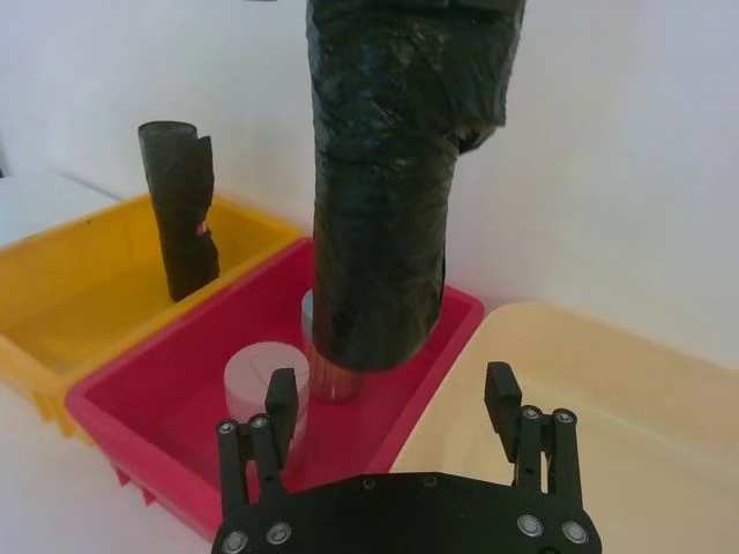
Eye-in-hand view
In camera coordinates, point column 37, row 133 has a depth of 0.624 metres.
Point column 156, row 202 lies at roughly 0.372 metres from the camera.
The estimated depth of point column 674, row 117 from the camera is 0.273 metres.
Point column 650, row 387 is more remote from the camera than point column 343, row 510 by 0.240 metres.
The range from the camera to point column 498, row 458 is 0.329 metres.
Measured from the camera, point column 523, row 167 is 0.330 metres away.
